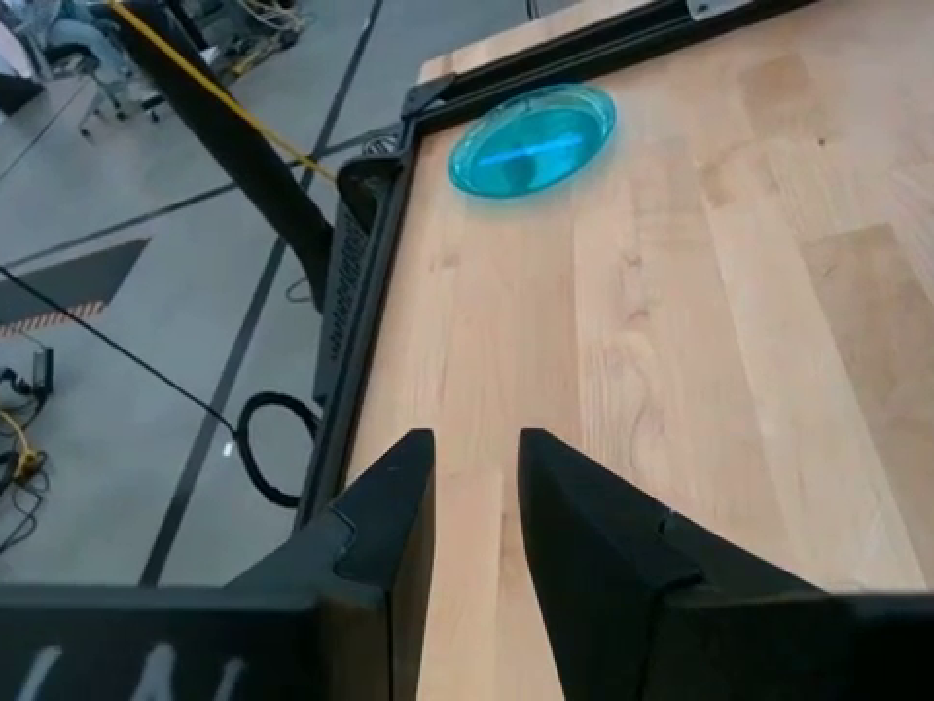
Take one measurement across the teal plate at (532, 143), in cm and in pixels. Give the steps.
Physical span ~ 15.6 cm
Edge pixels: (454, 181), (612, 102)
Span in the image = sqrt((612 - 454)**2 + (181 - 102)**2) = 177 px
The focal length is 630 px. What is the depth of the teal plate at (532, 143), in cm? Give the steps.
Distance from the camera = focal length * physical span / span in the image = 630 * 15.6 / 177 = 55.5 cm
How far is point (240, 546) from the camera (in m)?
1.66
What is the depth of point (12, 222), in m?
4.34
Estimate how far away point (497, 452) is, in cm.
39.6
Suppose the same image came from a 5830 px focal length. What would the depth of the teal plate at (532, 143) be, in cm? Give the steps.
Distance from the camera = focal length * physical span / span in the image = 5830 * 15.6 / 177 = 513.8 cm
